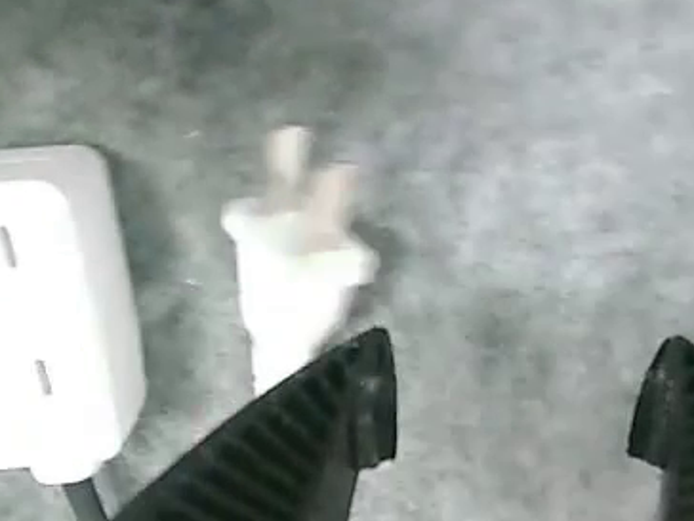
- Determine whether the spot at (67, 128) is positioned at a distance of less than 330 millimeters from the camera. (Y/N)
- Y.
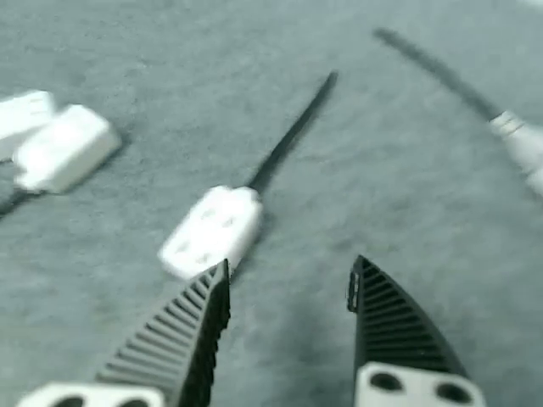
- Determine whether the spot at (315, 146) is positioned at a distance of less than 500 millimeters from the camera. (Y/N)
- Y.
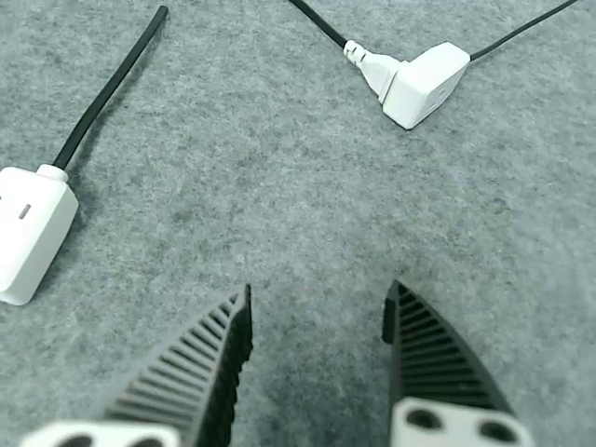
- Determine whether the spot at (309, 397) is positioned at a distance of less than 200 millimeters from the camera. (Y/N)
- Y.
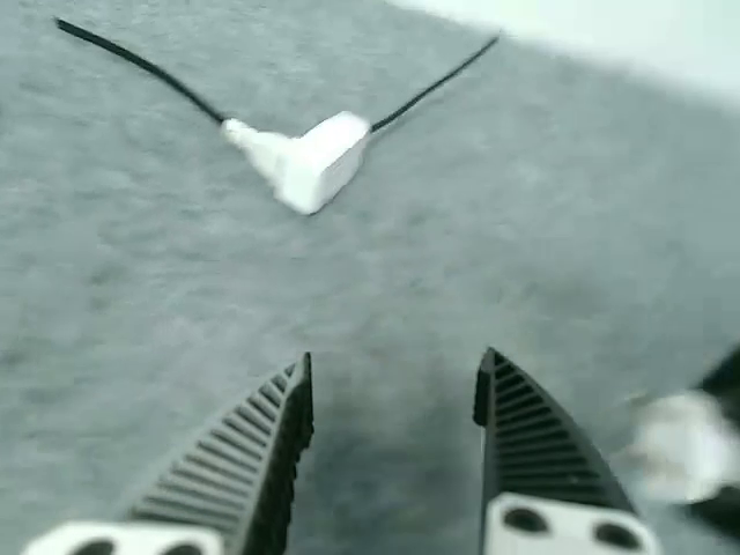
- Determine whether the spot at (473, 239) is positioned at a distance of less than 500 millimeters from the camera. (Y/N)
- Y.
